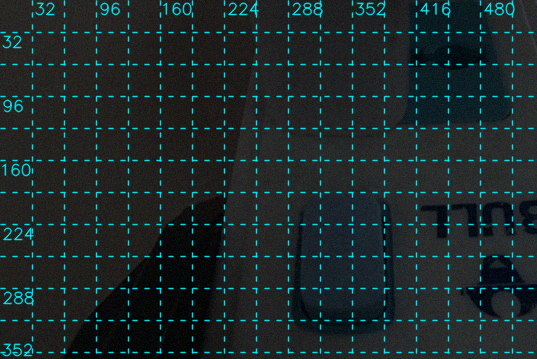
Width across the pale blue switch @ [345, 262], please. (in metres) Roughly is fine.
about 0.01 m
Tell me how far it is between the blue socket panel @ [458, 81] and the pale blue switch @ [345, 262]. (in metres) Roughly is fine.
about 0.04 m
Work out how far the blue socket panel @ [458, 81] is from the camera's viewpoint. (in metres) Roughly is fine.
about 0.09 m
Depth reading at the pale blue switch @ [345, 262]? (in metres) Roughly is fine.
about 0.07 m
